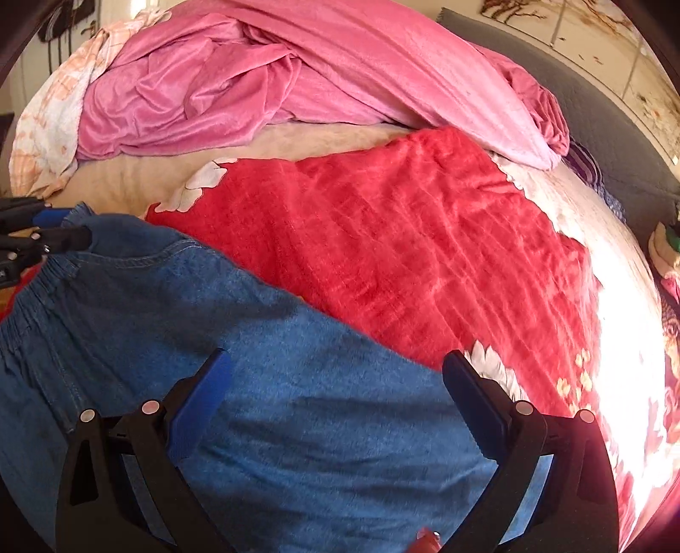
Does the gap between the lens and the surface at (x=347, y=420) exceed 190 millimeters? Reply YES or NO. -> NO
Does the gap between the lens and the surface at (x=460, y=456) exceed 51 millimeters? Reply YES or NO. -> YES
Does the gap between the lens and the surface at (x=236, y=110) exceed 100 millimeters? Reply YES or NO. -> YES
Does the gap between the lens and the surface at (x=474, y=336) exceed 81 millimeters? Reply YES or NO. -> YES
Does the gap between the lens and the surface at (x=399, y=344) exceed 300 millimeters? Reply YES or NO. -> NO
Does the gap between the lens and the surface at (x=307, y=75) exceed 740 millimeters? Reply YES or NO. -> NO
